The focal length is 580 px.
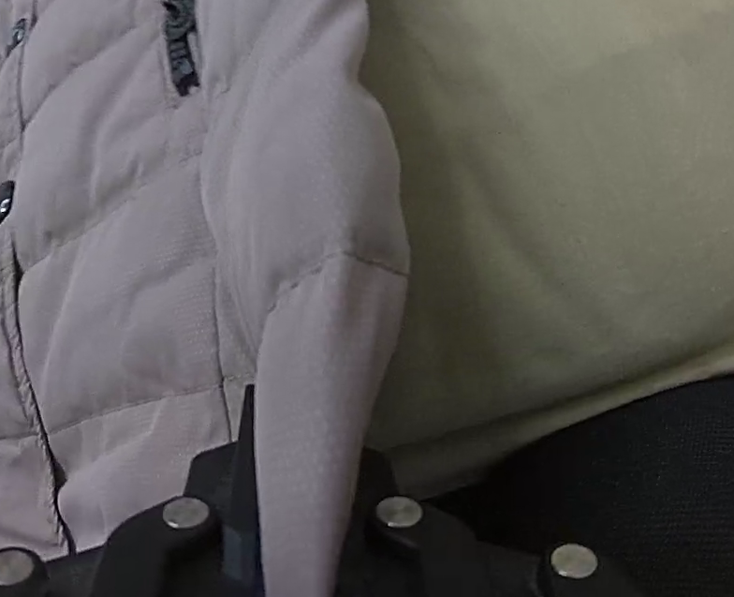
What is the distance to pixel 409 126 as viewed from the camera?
159 mm

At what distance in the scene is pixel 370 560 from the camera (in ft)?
0.261

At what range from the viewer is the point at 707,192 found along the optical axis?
127mm

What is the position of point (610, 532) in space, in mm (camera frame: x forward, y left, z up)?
(130, -63, -60)

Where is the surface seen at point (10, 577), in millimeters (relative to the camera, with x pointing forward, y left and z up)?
(60, 46, -39)

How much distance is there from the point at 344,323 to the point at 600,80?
0.329 feet

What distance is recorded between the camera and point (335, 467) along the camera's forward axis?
0.280 ft

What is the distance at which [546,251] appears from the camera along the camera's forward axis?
0.471ft

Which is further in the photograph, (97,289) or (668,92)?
(97,289)

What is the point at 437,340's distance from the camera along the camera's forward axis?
15.3 centimetres

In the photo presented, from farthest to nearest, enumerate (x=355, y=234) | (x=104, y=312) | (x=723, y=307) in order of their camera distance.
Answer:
(x=104, y=312)
(x=723, y=307)
(x=355, y=234)

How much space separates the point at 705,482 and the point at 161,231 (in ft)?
0.576

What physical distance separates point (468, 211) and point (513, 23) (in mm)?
57

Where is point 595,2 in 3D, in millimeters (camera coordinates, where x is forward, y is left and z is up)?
(139, -67, 80)

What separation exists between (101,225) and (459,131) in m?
0.128

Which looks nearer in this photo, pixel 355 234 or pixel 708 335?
pixel 355 234

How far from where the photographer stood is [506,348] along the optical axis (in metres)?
0.148

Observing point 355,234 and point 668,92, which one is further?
point 668,92

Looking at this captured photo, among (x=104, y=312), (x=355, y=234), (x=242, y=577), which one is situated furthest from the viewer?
(x=104, y=312)

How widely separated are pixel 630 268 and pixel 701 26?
0.070 meters

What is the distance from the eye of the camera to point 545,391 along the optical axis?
14.7cm

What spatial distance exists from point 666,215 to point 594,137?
27 millimetres

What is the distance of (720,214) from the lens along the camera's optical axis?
12.6cm
